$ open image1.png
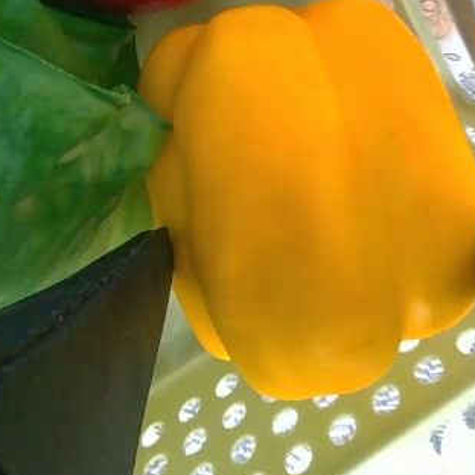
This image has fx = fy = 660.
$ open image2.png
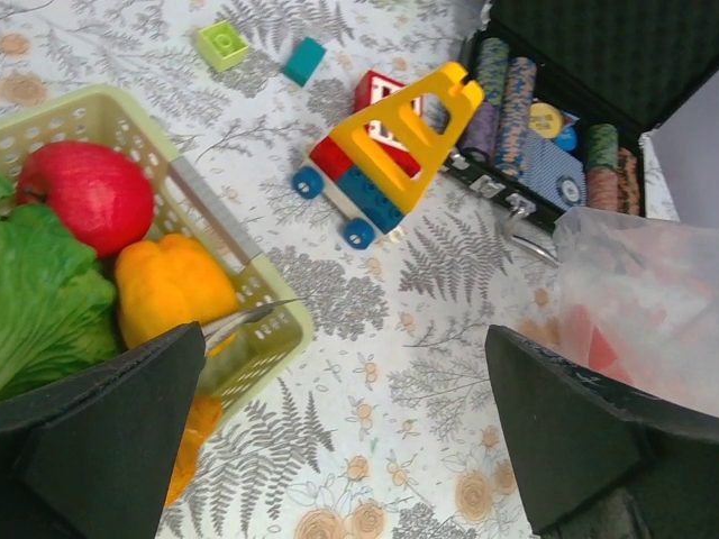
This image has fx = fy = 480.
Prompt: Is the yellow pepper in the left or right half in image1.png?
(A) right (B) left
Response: A

